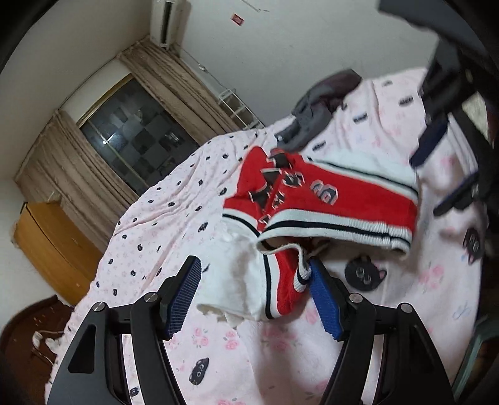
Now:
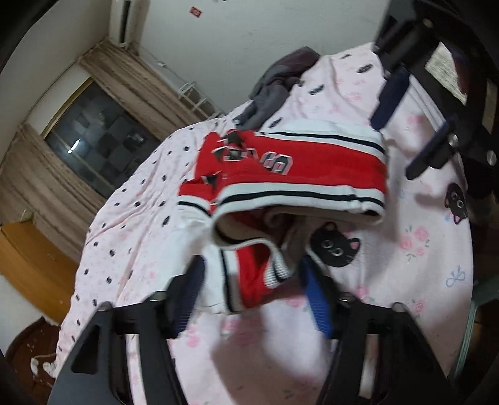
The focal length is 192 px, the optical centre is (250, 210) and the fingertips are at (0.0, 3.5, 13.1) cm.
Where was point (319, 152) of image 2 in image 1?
[362, 188]
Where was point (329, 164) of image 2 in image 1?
[370, 201]
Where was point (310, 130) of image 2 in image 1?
[356, 166]
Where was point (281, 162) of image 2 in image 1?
[328, 193]
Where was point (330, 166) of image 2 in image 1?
[370, 204]
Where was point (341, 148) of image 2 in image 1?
[382, 188]
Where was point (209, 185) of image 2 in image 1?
[256, 202]
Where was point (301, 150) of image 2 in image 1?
[346, 184]
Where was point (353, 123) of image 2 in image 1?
[393, 161]
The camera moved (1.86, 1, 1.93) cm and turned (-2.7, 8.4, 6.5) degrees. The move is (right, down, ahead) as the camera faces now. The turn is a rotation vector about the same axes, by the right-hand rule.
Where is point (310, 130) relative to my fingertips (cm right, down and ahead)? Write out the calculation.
Same point in image 1: (356, 166)
Lens distortion: large, but it mostly cancels out here
With the camera's turn undone = (356, 166) rotated by (2.7, -8.4, -6.5) degrees = (317, 150)
Disparity in y = 150 - 130 = 20 px
Pixels from centre = 150 - 210 = -60 px
Depth = (focal length · move down - pixels from centre · move ahead) / disparity = (192 · 1 - (-60) · 1.93) / 20 = (192 - (-115.8)) / 20 = 307.8 / 20 = 15.4 cm
Right of the camera ≈ 5.4 cm
Down from the camera ≈ -7.2 cm
Offset = (right, down, depth) - fingertips = (5.4, -7.2, 15.4) - (0.0, 3.5, 13.1) = (5.4, -10.7, 2.3) cm
Is that point where the fingertips would close? no
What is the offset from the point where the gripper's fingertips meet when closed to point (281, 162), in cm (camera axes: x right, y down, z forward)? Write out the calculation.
Same point in image 1: (328, 193)
Lens distortion: small
With the camera's turn undone = (328, 193) rotated by (2.7, -8.4, -6.5) degrees = (294, 178)
Disparity in y = 178 - 162 = 16 px
Pixels from centre = 178 - 210 = -32 px
Depth = (focal length · move down - pixels from centre · move ahead) / disparity = (192 · 1 - (-32) · 1.93) / 16 = (192 - (-61.76)) / 16 = 253.76 / 16 = 15.9 cm
Right of the camera ≈ 2.7 cm
Down from the camera ≈ -4.2 cm
Offset = (right, down, depth) - fingertips = (2.7, -4.2, 15.9) - (0.0, 3.5, 13.1) = (2.7, -7.7, 2.8) cm
Is that point where the fingertips would close? no
